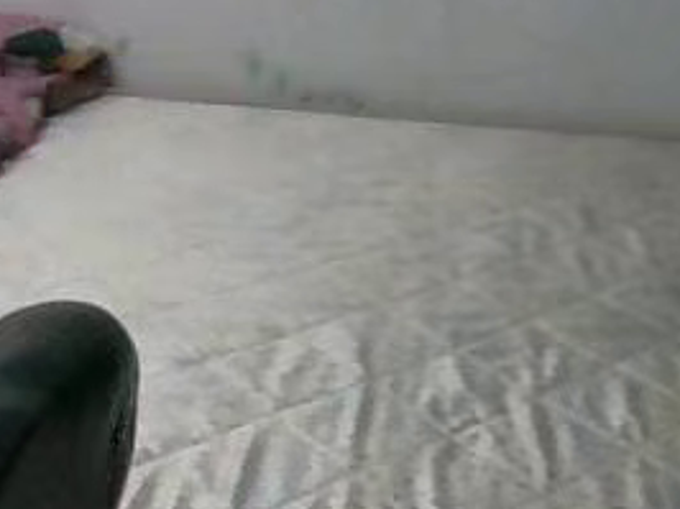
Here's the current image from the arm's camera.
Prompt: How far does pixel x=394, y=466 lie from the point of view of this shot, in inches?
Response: ~29.7in

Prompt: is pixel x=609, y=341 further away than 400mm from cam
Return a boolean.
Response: True

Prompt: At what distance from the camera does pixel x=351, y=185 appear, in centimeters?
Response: ~122.4cm

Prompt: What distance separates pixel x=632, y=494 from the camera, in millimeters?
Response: ~734mm

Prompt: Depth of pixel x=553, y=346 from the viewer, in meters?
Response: ~0.917m

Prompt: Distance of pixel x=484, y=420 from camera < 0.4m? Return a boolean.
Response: False

